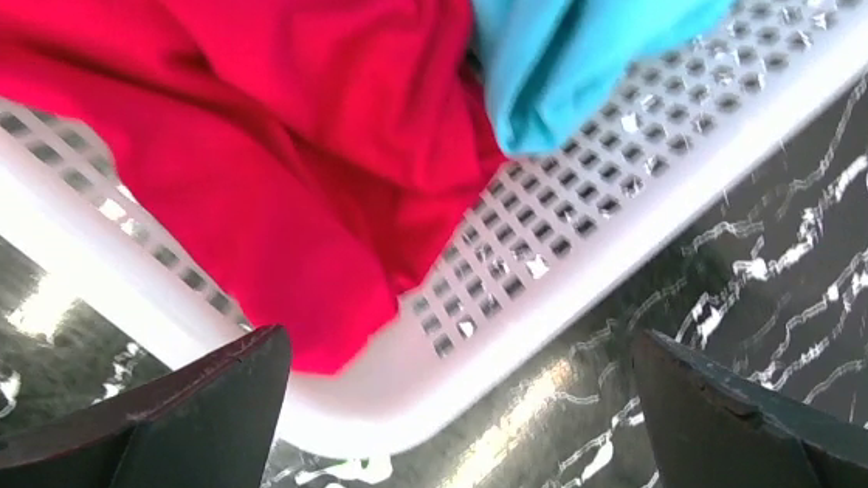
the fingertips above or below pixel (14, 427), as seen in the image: above
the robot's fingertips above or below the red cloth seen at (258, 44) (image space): below
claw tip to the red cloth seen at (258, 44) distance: 0.105 m
